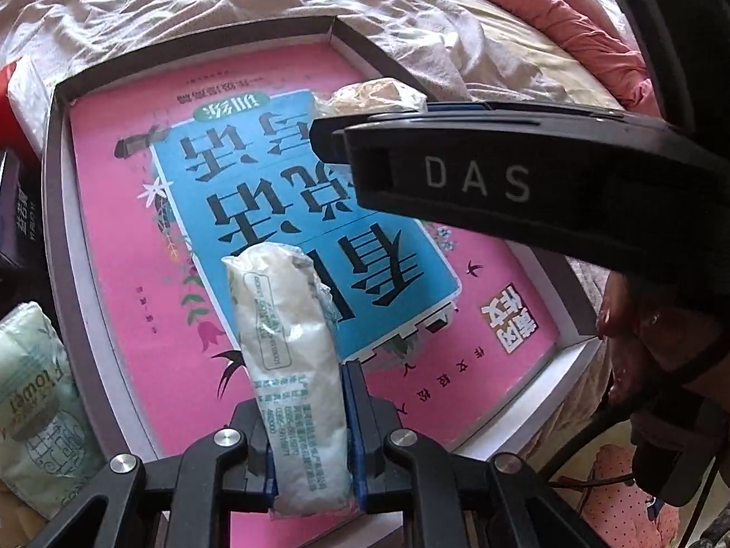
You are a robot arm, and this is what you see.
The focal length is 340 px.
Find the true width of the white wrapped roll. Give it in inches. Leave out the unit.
0.9
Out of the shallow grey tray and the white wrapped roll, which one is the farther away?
shallow grey tray
